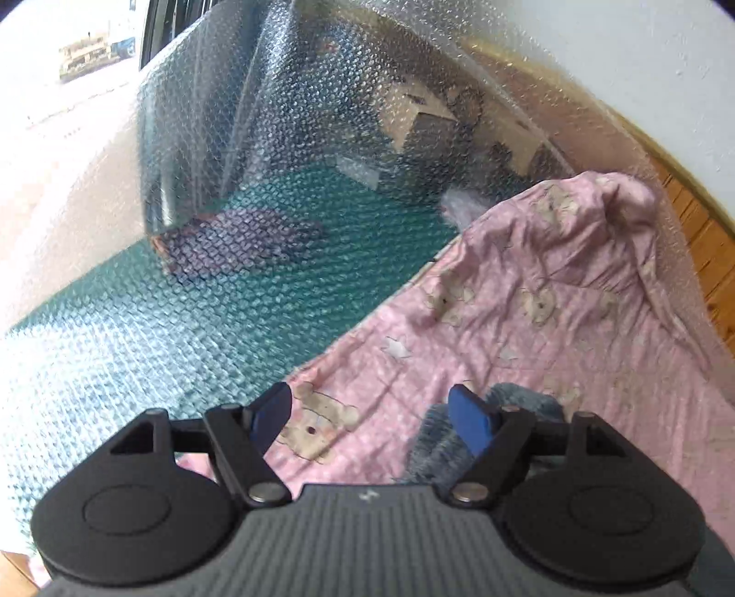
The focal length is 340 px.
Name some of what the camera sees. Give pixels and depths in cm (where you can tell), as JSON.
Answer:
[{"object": "grey garment", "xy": [437, 441]}, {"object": "pink bear-print sheet", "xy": [542, 318], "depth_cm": 35.0}]

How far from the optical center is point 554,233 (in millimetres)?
357

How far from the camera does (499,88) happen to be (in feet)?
1.258

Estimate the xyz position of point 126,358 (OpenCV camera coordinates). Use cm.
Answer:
(-21.8, 4.0, 24.8)

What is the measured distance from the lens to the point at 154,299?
285 mm

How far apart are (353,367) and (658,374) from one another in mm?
419

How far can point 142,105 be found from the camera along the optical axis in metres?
0.327

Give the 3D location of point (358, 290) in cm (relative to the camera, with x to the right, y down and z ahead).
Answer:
(-1.2, -2.2, 32.9)

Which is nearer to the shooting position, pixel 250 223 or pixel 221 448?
pixel 221 448

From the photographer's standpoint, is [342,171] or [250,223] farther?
[342,171]

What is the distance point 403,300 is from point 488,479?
259 mm

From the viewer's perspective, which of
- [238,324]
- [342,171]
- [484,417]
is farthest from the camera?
[342,171]

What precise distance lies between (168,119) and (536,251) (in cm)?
49.5

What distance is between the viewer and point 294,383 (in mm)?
259

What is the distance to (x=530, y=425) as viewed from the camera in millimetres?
86

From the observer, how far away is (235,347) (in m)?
0.278

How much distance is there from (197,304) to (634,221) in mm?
546

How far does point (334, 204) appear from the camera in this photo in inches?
14.85
